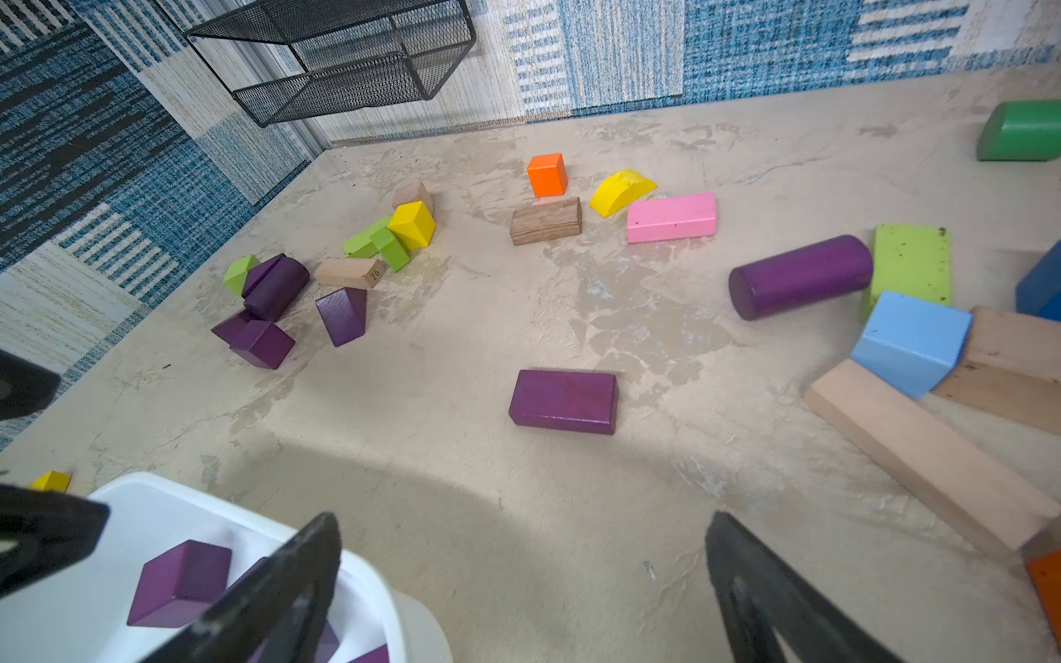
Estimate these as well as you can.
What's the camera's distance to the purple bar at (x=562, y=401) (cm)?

21.1 cm

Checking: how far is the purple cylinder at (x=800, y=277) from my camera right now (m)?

0.199 m

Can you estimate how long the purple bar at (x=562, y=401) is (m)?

0.061 m

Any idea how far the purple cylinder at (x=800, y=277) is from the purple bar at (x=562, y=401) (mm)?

141 mm

